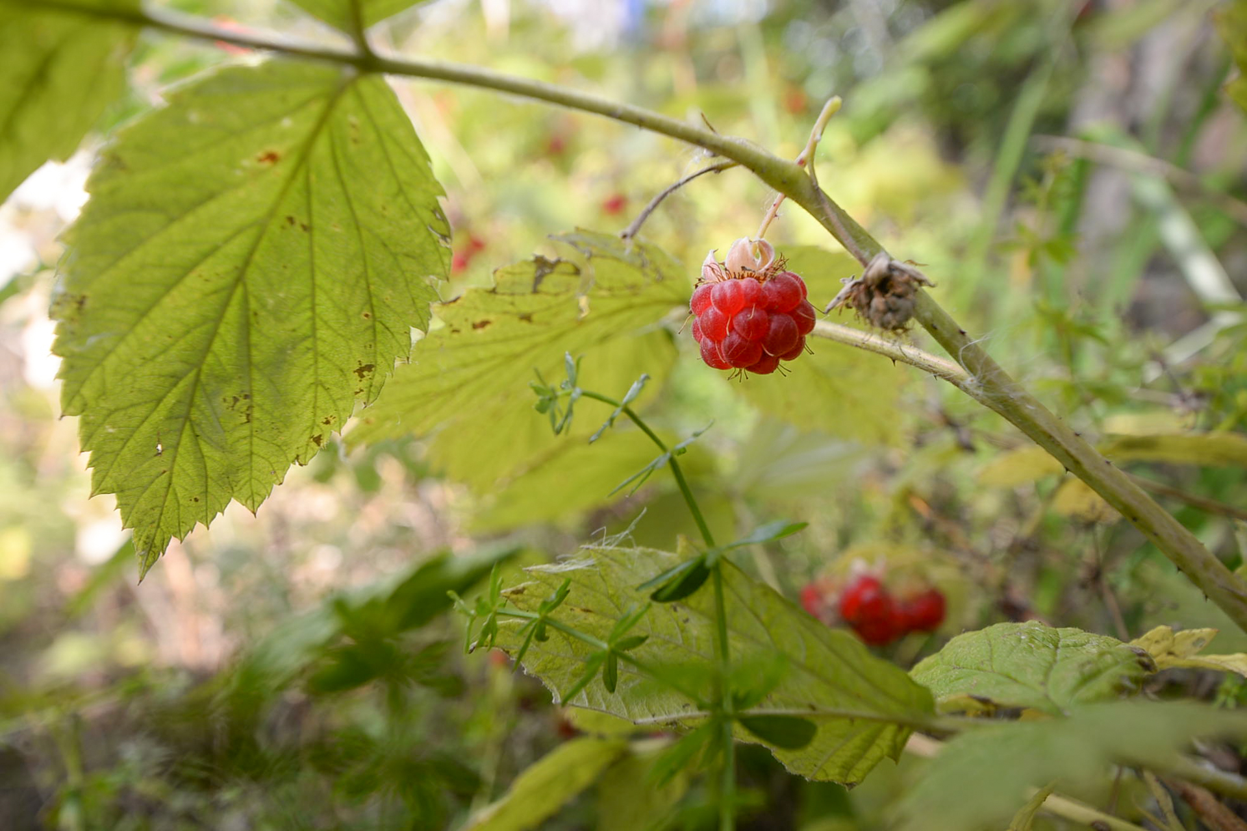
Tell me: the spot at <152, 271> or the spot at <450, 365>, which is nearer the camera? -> The spot at <152, 271>
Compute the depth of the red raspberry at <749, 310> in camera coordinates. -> Roughly 101 mm
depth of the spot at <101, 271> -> Roughly 97 mm
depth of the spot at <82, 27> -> Roughly 93 mm
